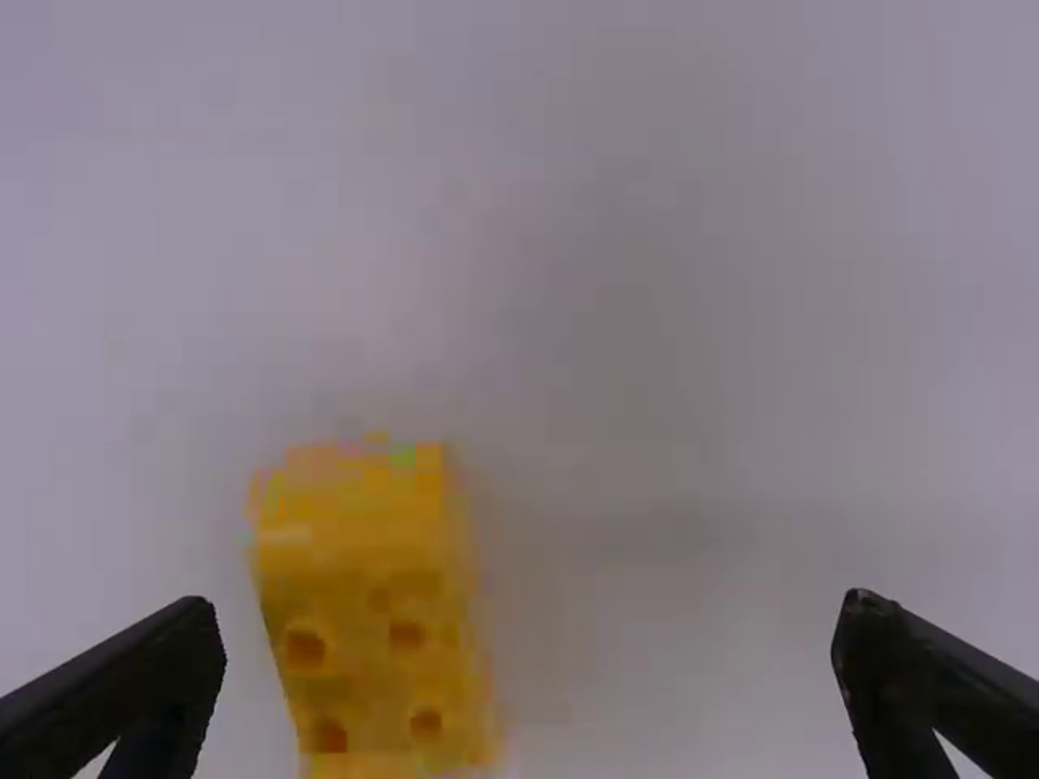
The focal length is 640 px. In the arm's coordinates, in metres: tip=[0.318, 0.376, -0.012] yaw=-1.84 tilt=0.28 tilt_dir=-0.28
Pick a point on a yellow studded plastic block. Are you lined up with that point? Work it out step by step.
Yellow studded plastic block: at (359, 552)
Going straight down, the gripper lands at: (526, 564)
Offset right in the image ≈ -0.024 m
Offset up in the image ≈ 0.013 m
Image right, in the arm's axes = (cos(yaw), sin(yaw)) = (cos(-1.84), sin(-1.84)) = (-0.266, -0.964)
Image up, in the arm's axes = (-sin(yaw), cos(yaw)) = (0.964, -0.266)
Move = offset right · image right + offset up · image up = -0.024 · (-0.266, -0.964) + 0.013 · (0.964, -0.266) = (0.019, 0.020) m
Target = tip + move = (0.318, 0.376) + (0.019, 0.020) = (0.337, 0.396) m
Length of the move = √(0.019² + 0.020²) = 0.028 m
Lined up (within 0.02 m)? 0.028 ≥ 0.02, so no
